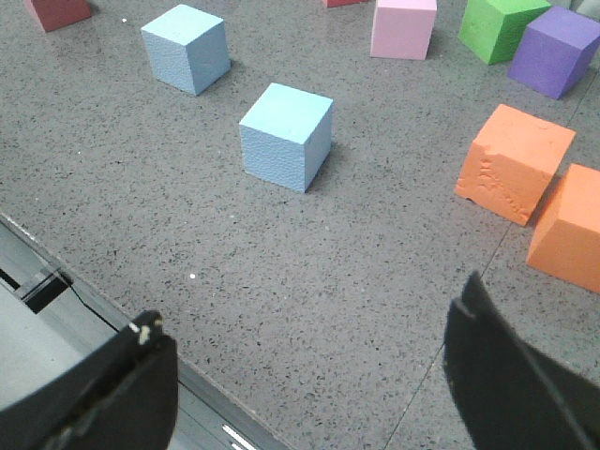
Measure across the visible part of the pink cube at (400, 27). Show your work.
True size ≈ 6.2 cm
Edge pixels: (373, 26), (431, 30)
Size in pixels = √((431 − 373)² + (30 − 26)²) = 58 px
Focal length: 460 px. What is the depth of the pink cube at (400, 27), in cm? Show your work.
Depth = focal length × true size ÷ size in pixels = 460 × 6.2 ÷ 58 = 49.2 cm
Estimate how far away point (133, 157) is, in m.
0.434
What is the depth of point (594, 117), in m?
0.472
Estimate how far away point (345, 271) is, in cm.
35.6
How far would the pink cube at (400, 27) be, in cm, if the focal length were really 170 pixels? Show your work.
Depth = focal length × true size ÷ size in pixels = 170 × 6.2 ÷ 58 = 18.2 cm
